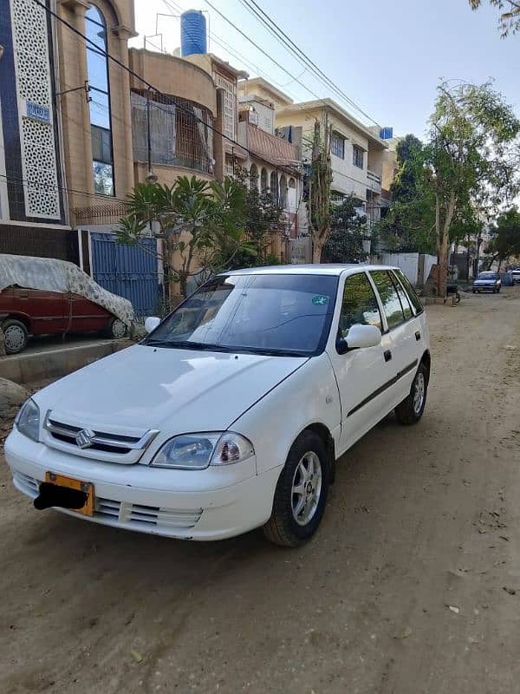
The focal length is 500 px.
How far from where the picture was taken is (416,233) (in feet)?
98.2

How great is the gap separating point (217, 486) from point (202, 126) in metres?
16.9

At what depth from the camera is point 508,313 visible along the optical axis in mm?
18344

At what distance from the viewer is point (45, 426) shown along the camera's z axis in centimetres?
288

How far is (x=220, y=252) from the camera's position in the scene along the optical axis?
30.4 ft

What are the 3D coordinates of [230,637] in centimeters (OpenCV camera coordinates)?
(-14, 135, 234)

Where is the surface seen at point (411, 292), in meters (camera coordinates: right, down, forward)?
(1.65, -0.59, 5.48)

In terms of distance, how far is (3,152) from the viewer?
1227cm

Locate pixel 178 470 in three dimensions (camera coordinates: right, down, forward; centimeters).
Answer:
(-41, 62, 250)

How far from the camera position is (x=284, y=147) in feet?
75.7

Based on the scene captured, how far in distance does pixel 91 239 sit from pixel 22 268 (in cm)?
377

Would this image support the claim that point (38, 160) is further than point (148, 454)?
Yes

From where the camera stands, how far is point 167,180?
16.0 meters

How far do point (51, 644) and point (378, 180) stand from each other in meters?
36.5

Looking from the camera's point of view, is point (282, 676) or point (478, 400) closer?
point (282, 676)

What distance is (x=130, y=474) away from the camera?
2512 millimetres

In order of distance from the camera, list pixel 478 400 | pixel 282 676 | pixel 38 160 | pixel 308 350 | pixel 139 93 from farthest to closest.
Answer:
pixel 139 93, pixel 38 160, pixel 478 400, pixel 308 350, pixel 282 676

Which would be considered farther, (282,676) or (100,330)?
(100,330)

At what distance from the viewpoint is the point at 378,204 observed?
35281mm

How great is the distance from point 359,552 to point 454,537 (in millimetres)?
658

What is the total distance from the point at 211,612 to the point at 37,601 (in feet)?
2.99

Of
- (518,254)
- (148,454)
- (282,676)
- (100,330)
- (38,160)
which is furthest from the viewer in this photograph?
(518,254)

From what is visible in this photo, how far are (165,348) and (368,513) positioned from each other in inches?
73.8
